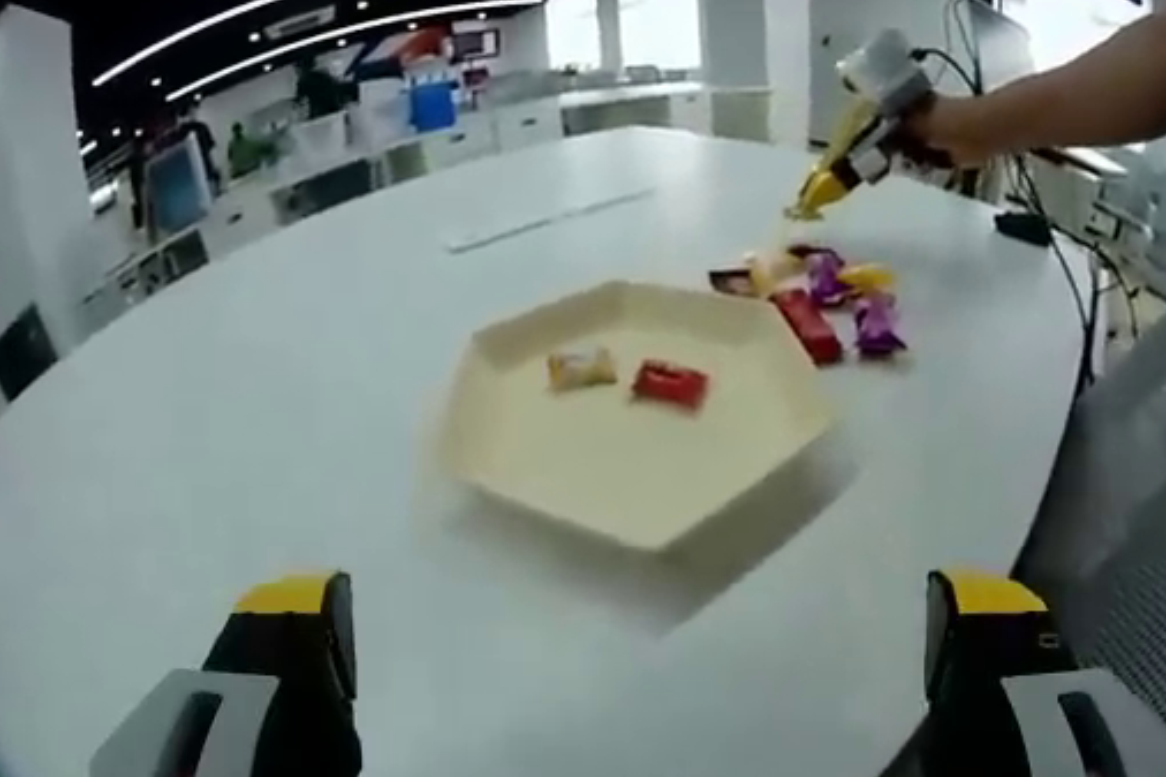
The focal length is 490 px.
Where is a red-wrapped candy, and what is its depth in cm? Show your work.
Pixel: (669, 383)
Endpoints: (637, 376), (706, 393)
Apparent size = sqrt((706 - 637)^2 + (393 - 376)^2) = 71 px
Real size ≈ 4.1 cm
Distance from the camera = focal length * real size / apparent size = 490 * 4.1 / 71 = 28.3 cm
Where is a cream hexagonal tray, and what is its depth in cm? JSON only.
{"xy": [570, 478], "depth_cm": 23.7}
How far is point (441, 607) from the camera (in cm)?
18.1
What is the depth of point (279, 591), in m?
0.079
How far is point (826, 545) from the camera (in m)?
0.197
